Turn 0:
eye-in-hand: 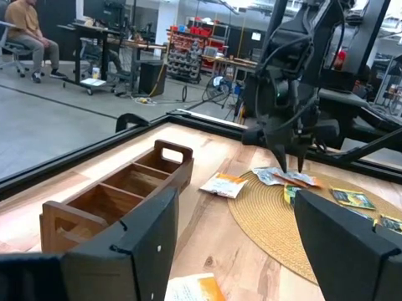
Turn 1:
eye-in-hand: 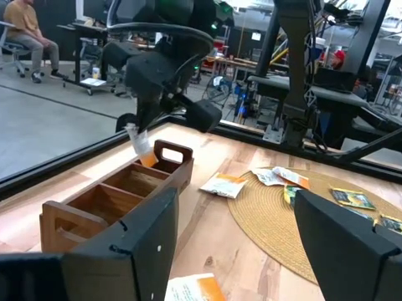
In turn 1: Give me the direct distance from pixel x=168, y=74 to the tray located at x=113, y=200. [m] 0.19 m
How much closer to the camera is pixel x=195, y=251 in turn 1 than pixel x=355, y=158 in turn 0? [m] 0.37 m
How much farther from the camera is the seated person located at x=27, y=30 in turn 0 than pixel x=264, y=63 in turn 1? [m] 2.73 m
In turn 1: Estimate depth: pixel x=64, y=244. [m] 0.31 m
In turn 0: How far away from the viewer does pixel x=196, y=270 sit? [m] 0.35 m
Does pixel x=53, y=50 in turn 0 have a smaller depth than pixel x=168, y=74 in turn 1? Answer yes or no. no
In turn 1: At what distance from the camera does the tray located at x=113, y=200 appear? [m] 0.38 m
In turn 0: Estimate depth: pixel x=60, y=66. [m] 4.22 m
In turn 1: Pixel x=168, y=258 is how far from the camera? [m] 0.09 m
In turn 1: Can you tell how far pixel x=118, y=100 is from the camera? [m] 3.91 m
